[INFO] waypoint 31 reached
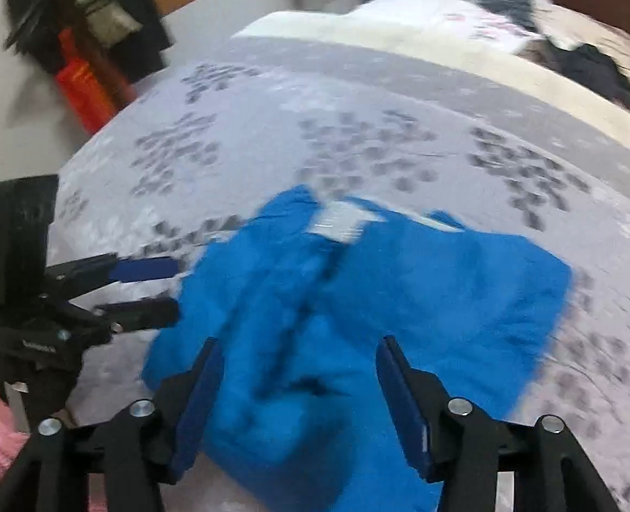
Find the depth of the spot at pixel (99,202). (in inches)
18.3 in.
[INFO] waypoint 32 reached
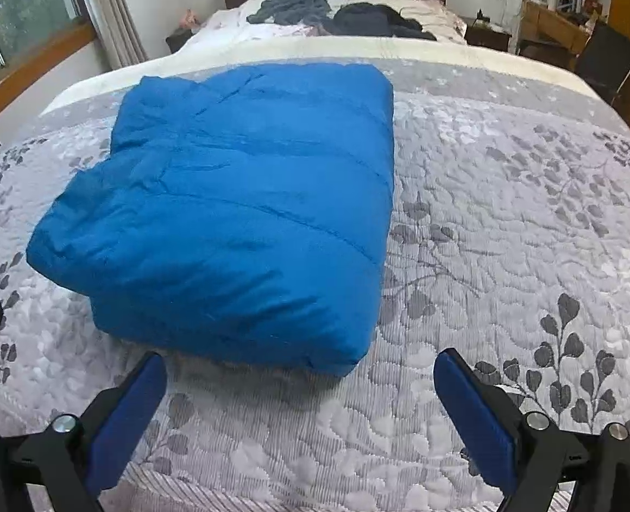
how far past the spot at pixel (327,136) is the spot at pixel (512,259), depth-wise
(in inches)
1.3 in.
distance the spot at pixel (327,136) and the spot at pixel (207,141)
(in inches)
3.2 in.
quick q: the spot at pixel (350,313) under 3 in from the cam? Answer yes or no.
No.
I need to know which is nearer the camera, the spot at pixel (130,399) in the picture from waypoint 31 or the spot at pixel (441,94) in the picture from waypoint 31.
The spot at pixel (130,399) in the picture from waypoint 31.
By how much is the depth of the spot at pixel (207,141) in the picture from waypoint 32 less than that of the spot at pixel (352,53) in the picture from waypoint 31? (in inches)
14.3 in.
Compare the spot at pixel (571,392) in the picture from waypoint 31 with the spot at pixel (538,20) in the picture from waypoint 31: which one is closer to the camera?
The spot at pixel (571,392) in the picture from waypoint 31.
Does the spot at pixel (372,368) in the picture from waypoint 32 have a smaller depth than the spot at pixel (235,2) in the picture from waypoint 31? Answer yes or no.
Yes.
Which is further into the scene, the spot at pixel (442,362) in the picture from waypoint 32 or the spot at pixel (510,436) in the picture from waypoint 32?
The spot at pixel (442,362) in the picture from waypoint 32.
